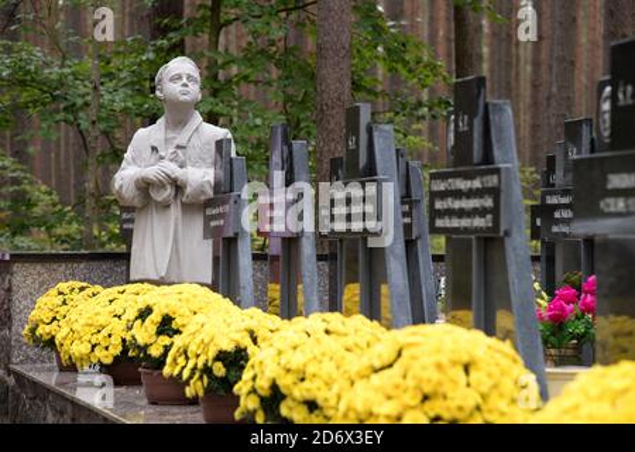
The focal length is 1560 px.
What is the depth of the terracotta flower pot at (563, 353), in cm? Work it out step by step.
Edge pixels: (545, 352), (581, 352)
Physical span ≈ 24.7 cm
Span in the image = 581 − 545 = 36 px
Depth = focal length × physical span / span in the image = 1560 × 24.7 / 36 = 1070.3 cm
